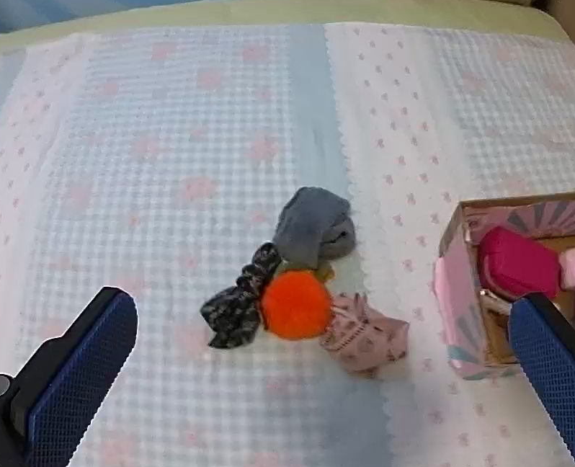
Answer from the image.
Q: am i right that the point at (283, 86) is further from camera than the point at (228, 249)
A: Yes.
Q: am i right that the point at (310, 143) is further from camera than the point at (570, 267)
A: Yes.
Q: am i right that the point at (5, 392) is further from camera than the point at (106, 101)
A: No.
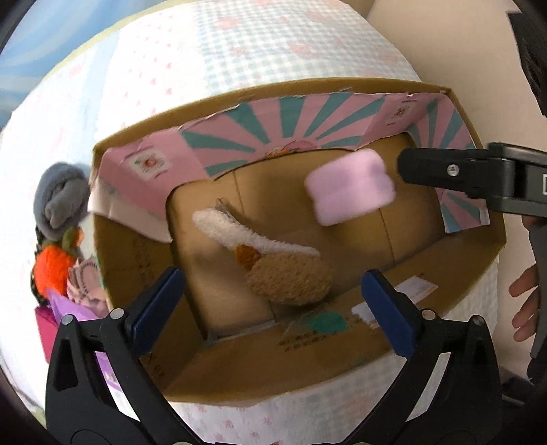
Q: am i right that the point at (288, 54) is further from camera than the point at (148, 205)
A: Yes.
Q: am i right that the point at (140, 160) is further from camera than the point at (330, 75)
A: No.
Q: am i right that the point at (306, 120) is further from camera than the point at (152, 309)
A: Yes.
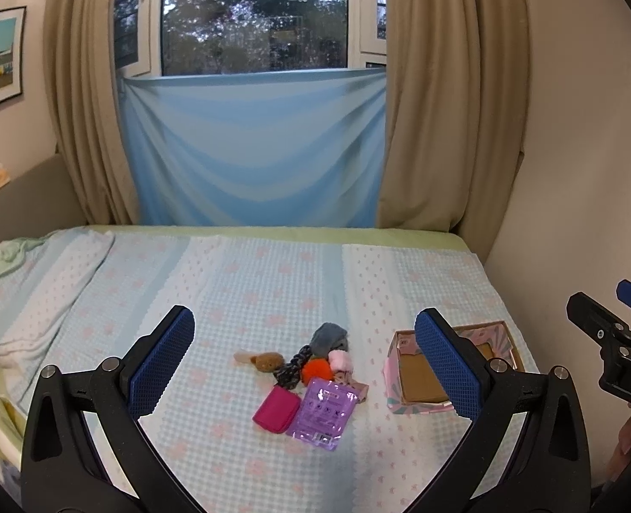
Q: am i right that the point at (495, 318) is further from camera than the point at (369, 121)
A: No.
